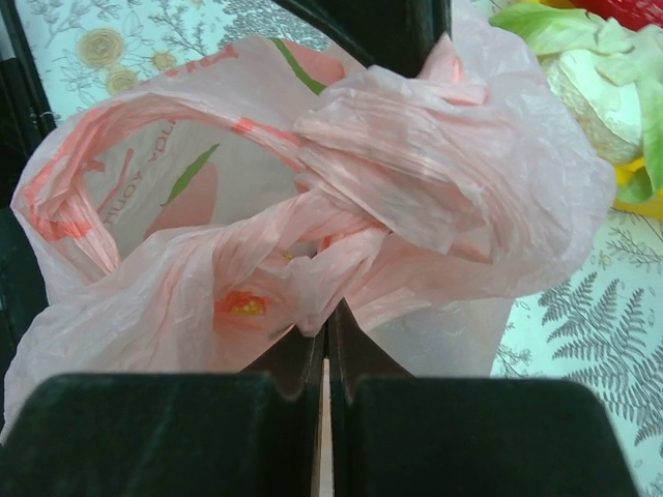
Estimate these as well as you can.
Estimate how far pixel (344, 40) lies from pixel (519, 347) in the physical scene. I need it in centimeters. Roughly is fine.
27

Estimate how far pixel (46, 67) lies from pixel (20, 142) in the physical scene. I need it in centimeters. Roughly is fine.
7

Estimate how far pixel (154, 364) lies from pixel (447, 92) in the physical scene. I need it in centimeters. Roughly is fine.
11

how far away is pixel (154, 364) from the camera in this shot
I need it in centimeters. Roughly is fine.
11

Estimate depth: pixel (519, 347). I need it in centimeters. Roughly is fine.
30

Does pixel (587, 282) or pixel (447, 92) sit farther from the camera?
pixel (587, 282)

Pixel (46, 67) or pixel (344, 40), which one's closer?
pixel (344, 40)

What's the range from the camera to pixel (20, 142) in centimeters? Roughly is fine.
32

